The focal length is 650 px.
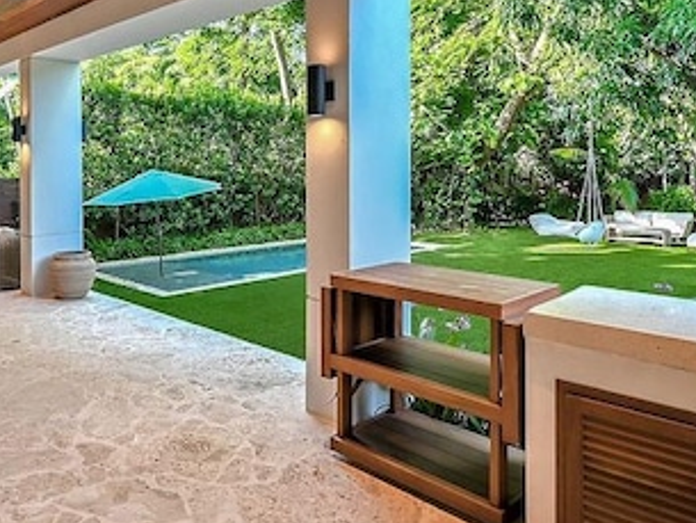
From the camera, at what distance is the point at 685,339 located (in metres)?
2.38

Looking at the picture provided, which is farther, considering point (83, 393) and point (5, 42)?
point (5, 42)

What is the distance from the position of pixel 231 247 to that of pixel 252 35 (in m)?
6.33

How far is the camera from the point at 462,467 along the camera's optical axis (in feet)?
11.0

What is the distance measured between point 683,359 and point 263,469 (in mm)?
1985

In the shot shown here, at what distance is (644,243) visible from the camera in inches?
390

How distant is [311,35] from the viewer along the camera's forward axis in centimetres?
389

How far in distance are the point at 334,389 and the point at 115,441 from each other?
1.32 metres

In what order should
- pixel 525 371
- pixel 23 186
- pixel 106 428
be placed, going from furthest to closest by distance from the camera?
pixel 23 186 > pixel 106 428 > pixel 525 371

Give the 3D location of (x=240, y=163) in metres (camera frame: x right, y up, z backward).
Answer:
(-2.21, 1.99, -12.71)

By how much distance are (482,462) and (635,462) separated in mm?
997

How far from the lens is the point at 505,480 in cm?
305

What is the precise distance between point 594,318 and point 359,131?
1768mm

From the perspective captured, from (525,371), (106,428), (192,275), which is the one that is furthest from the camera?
(192,275)

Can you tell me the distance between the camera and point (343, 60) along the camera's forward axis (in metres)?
3.76

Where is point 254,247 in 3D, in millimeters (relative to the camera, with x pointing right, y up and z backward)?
(-1772, 273, -11745)

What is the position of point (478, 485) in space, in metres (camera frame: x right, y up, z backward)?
(0.55, -0.99, -3.18)

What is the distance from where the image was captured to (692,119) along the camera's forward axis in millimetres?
6489

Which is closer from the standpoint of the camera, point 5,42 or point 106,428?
point 106,428

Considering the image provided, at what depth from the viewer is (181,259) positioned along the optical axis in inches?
415

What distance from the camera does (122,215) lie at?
36.0 feet

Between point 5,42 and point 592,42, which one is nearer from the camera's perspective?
point 592,42

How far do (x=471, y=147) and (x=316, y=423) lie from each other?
8.16 m
